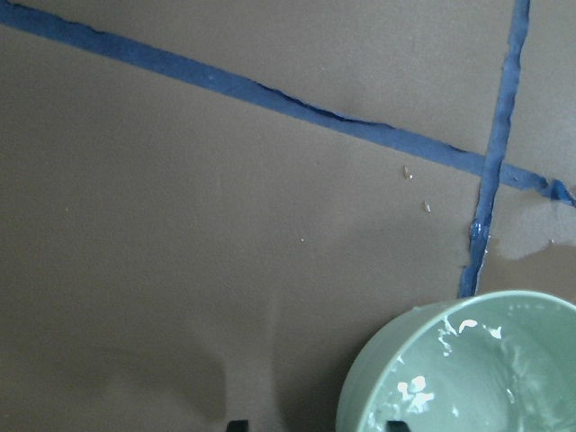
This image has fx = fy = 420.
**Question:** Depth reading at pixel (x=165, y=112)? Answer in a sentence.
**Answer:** The camera sees pixel (x=165, y=112) at a depth of 16.7 centimetres.

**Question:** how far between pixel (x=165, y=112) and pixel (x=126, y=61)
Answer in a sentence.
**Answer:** Between pixel (x=165, y=112) and pixel (x=126, y=61), the distance is 2.4 centimetres.

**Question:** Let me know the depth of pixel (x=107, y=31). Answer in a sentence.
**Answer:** The distance between the camera and pixel (x=107, y=31) comes out to 16.4 centimetres.

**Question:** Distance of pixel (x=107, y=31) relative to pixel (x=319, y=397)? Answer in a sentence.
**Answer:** The actual distance between pixel (x=319, y=397) and pixel (x=107, y=31) is close to 17.0 centimetres.

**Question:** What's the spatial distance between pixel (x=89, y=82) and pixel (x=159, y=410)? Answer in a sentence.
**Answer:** Pixel (x=89, y=82) and pixel (x=159, y=410) sit about 13.0 centimetres from each other.

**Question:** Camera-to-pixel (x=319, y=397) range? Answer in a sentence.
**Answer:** From the lens, pixel (x=319, y=397) is about 17.5 centimetres away.

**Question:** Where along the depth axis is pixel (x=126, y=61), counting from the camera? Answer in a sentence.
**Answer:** The distance from the camera to pixel (x=126, y=61) is 16.5 centimetres.

